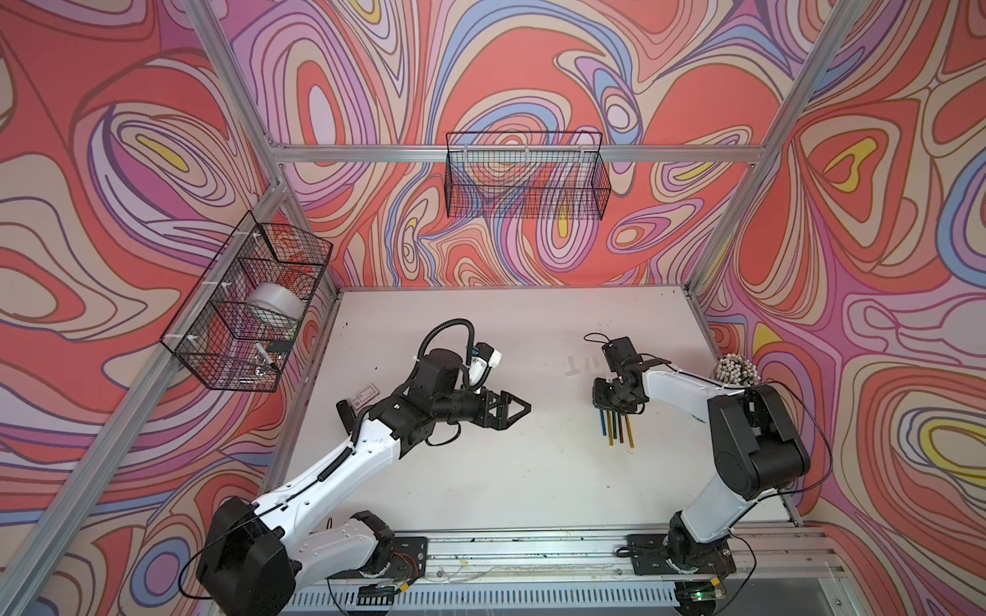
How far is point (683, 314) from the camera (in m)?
1.176
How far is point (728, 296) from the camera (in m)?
1.087
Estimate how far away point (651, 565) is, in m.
0.738
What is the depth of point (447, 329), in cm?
58.4
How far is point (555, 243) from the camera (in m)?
1.150
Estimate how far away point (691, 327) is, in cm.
114.6
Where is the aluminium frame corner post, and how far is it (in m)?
(332, 285), 1.223 m
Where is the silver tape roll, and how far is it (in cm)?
(281, 307), 73.9 cm
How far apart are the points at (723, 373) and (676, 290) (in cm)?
48.4
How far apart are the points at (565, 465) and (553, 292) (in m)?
0.570
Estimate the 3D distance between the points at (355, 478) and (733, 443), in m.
0.487
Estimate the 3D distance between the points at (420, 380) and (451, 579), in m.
0.428
